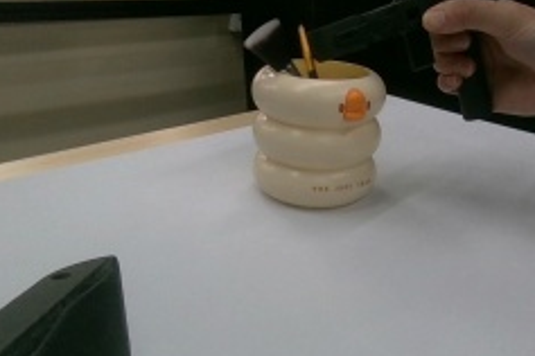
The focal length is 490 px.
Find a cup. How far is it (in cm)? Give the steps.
Position in the image: (317, 134)
Edges: (253, 134), (380, 134)
Apparent size = 380 − 253 = 127 px
Actual size ≈ 9.6 cm
Depth = focal length × actual size ÷ apparent size = 490 × 9.6 ÷ 127 = 37.0 cm
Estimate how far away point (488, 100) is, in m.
0.383
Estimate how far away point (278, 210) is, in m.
0.379
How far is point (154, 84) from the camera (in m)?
1.660
